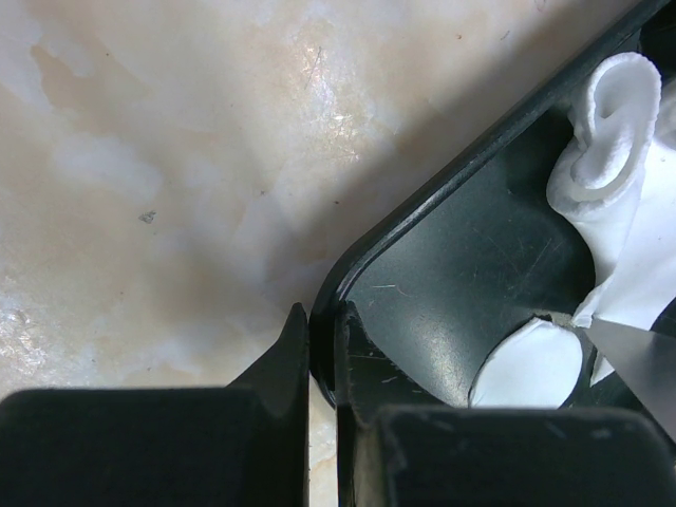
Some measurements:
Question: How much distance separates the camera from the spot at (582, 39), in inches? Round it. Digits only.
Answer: 6

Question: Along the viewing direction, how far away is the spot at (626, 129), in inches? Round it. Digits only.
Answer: 6

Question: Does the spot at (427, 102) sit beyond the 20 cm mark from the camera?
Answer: No

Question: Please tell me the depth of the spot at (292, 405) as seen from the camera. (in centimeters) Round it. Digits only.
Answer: 8

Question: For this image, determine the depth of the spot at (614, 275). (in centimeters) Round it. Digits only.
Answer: 20

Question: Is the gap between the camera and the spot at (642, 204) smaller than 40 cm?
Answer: Yes

